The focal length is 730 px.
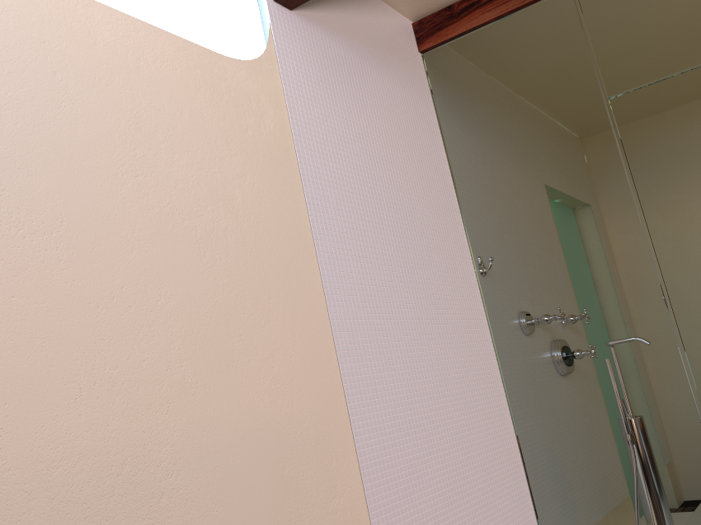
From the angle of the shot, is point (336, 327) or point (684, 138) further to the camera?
point (684, 138)

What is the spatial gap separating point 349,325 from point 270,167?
1.62 ft

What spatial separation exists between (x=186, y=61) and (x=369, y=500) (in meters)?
1.23

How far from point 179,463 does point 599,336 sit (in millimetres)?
1729

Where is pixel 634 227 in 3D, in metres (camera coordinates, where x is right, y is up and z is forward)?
(1.01, 0.13, 2.61)

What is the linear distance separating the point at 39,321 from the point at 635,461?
2089 mm

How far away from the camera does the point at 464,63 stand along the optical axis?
3.06 metres

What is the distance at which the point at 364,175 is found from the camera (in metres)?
2.42

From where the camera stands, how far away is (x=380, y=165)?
2.54 meters

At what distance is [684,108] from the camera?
2555mm

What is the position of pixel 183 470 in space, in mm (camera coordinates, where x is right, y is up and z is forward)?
(-334, -416, 1454)

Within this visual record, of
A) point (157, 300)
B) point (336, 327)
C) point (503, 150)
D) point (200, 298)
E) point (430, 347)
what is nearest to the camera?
point (157, 300)

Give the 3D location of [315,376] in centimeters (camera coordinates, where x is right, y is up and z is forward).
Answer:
(-9, -29, 189)

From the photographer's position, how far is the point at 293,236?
1988 mm

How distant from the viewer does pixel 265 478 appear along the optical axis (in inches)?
64.4

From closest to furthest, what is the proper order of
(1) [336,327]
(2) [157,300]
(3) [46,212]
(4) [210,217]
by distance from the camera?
(3) [46,212]
(2) [157,300]
(4) [210,217]
(1) [336,327]

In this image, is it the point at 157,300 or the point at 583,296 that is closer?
the point at 157,300

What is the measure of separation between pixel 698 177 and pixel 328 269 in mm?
1363

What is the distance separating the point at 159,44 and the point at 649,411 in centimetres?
198

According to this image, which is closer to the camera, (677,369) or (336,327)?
(336,327)

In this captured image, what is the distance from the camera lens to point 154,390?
1.45 metres

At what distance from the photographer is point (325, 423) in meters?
1.87

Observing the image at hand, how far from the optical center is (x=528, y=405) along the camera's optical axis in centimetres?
278
